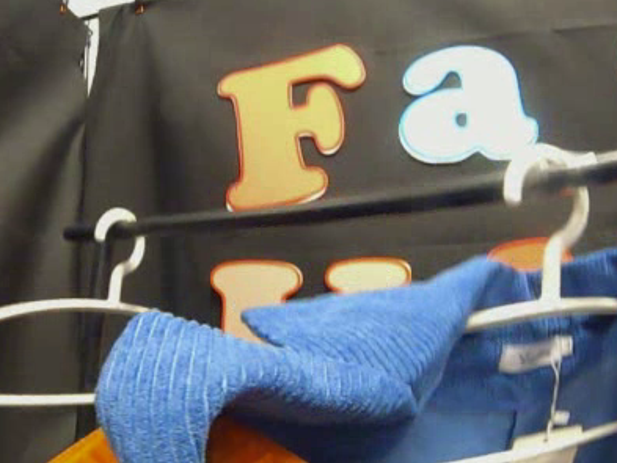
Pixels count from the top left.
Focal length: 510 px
When the spot at [197, 382] and the black rail at [594, 164] are compared by distance to the camera, the closer is the spot at [197, 382].
Comparing the spot at [189, 368] and the spot at [583, 40], the smaller distance from the camera belongs to the spot at [189, 368].
The spot at [382, 231] is at a depth of 0.794 m.
The spot at [5, 58] has a depth from the camera of 0.732 m.
The depth of the spot at [60, 319] is 0.828 m.
Along the camera's viewing axis, the spot at [330, 256] is 0.806 m out.
